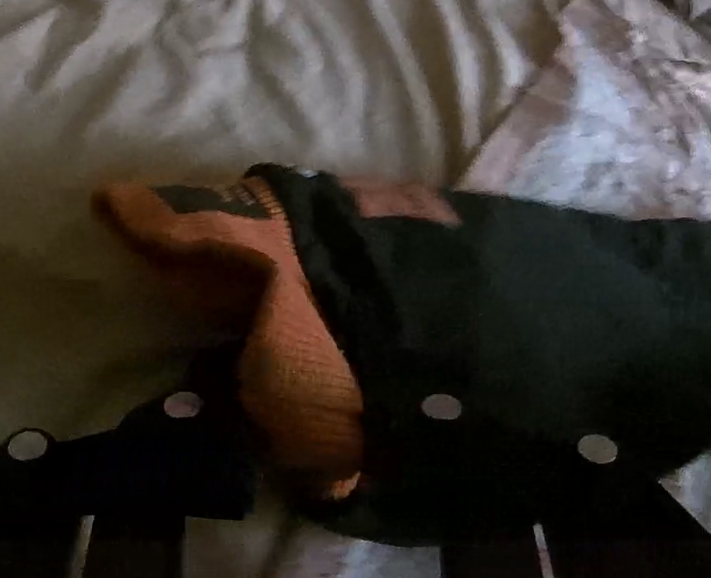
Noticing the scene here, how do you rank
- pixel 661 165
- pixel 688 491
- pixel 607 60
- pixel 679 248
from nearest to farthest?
pixel 688 491, pixel 679 248, pixel 661 165, pixel 607 60

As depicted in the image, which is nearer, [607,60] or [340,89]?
[340,89]

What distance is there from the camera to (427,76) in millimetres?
245

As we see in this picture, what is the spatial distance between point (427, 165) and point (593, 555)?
18.3 centimetres

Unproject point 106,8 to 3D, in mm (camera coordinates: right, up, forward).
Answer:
(-115, 125, 188)

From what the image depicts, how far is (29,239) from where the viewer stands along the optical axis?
5.06 inches

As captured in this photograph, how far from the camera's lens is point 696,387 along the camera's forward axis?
0.612 ft

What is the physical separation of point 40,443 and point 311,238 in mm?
90

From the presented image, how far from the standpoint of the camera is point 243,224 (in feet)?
0.38

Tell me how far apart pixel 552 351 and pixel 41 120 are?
0.643ft

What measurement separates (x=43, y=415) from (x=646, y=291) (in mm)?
241

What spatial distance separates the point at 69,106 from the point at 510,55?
0.27m

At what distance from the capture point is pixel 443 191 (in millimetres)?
192

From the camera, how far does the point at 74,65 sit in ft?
0.54

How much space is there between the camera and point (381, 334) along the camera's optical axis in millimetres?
137

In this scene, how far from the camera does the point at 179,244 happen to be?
10.5 cm

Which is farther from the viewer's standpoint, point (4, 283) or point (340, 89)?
point (340, 89)

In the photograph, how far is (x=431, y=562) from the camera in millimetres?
132

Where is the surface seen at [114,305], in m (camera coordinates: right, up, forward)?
(-0.067, -0.007, 0.132)

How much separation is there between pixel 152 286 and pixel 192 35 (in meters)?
0.13

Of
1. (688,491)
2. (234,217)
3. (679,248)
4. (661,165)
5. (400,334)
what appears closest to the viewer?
(234,217)

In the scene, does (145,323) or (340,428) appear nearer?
(340,428)

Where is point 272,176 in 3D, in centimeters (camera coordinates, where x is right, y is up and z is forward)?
(-2.3, 3.0, 13.5)
